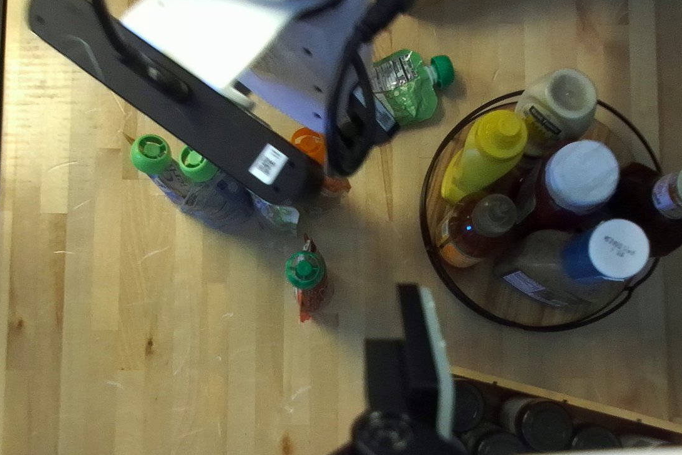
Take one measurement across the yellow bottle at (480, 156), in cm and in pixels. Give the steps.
True span ~ 4.2 cm
Opposite edges: (463, 146), (506, 172)
Span in pixels = sqrt((506 - 463)**2 + (172 - 146)**2) = 50 px
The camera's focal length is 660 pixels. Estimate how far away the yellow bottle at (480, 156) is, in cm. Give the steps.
Distance from the camera = focal length * true span / span in pixels = 660 * 4.2 / 50 = 55.4 cm
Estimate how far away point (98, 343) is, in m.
0.675
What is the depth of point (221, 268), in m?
0.682
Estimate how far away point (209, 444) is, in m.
0.668
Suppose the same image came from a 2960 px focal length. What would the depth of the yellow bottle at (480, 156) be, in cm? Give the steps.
Distance from the camera = focal length * true span / span in pixels = 2960 * 4.2 / 50 = 248.6 cm
